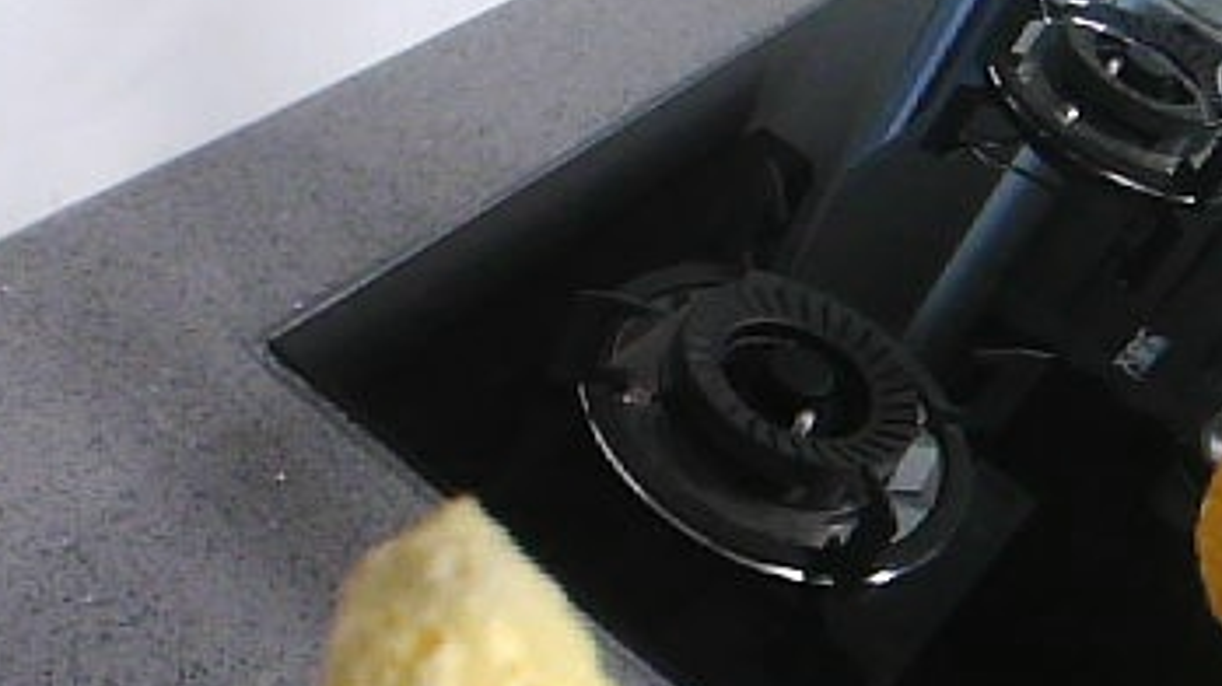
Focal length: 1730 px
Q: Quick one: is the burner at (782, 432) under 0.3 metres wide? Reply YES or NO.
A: YES.
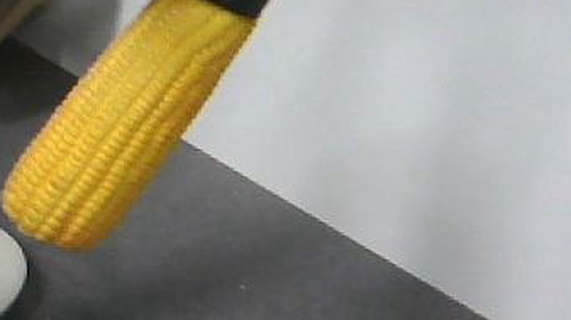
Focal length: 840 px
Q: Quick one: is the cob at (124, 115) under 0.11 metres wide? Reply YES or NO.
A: YES.
